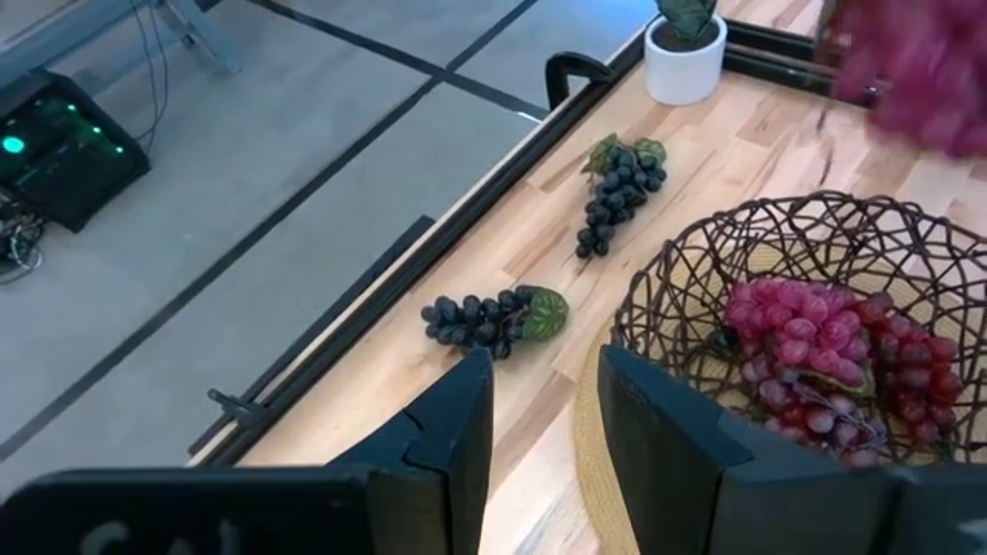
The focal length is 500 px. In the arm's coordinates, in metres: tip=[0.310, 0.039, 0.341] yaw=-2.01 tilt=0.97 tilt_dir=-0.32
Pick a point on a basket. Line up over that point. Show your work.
Basket: pixel (830, 238)
Where the gripper would land: below the picture
Error right in the picture ≈ 0.225 m
Error up in the picture ≈ 0.221 m
Picture right, in the arm's axes = (cos(yaw), sin(yaw)) = (cos(-2.01), sin(-2.01)) = (-0.425, -0.905)
Picture up, in the arm's axes = (-sin(yaw), cos(yaw)) = (0.905, -0.425)
Move = error right × picture right + error up × picture up = 0.225 × (-0.425, -0.905) + 0.221 × (0.905, -0.425) = (0.104, -0.298) m
New position = tip + move = (0.310, 0.039) + (0.104, -0.298) = (0.414, -0.259) m
Length of the move = √(0.104² + (-0.298)²) = 0.316 m
Already lined up (within 0.02 m)? 0.316 ≥ 0.02, so no
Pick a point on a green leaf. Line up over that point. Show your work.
Green leaf: pixel (549, 307)
Where the gripper would land: below the picture
Error right in the picture ≈ -0.017 m
Error up in the picture ≈ 0.210 m
Picture right, in the arm's axes = (cos(yaw), sin(yaw)) = (cos(-2.01), sin(-2.01)) = (-0.425, -0.905)
Picture up, in the arm's axes = (-sin(yaw), cos(yaw)) = (0.905, -0.425)
Move = error right × picture right + error up × picture up = -0.017 × (-0.425, -0.905) + 0.210 × (0.905, -0.425) = (0.197, -0.074) m
New position = tip + move = (0.310, 0.039) + (0.197, -0.074) = (0.507, -0.035) m
Length of the move = √(0.197² + (-0.074)²) = 0.210 m
Already lined up (within 0.02 m)? 0.210 ≥ 0.02, so no
